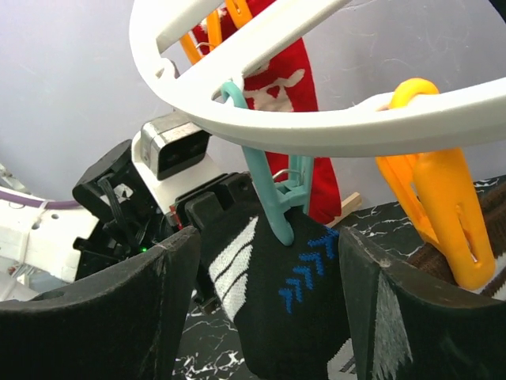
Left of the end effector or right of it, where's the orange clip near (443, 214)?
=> Right
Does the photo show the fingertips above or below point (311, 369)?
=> Above
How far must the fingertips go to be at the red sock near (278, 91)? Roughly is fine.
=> Approx. 18 centimeters
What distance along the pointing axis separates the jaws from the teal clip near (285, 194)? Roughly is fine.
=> Approx. 2 centimeters
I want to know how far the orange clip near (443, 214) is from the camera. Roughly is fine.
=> Approx. 12 centimeters
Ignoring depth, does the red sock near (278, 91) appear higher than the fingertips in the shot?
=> Yes
